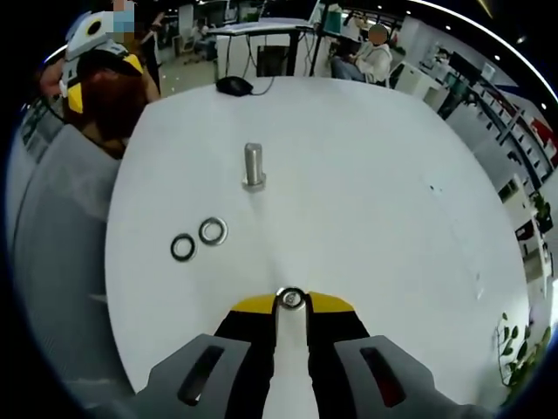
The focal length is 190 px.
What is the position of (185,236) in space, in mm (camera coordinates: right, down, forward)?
(-123, 29, 202)

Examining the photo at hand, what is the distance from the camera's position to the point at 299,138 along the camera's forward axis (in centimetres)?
30.6

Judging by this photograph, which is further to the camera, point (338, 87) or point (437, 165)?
point (338, 87)

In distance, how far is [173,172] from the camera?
0.809ft

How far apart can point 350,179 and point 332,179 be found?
0.030 meters

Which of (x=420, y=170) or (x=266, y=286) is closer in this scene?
(x=266, y=286)

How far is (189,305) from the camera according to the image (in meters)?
0.164

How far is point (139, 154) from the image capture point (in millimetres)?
263

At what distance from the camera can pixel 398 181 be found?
287mm

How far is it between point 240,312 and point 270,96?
0.447m

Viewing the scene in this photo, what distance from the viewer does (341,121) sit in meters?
0.355

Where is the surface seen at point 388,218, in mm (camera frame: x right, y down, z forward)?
(152, 9, 245)

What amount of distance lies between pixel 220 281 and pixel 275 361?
107 mm

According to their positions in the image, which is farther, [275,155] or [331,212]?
[275,155]

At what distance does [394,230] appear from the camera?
23.6 centimetres

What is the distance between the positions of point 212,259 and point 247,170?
11.4 centimetres

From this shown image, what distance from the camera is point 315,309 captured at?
0.085 m

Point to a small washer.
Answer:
[289,299]
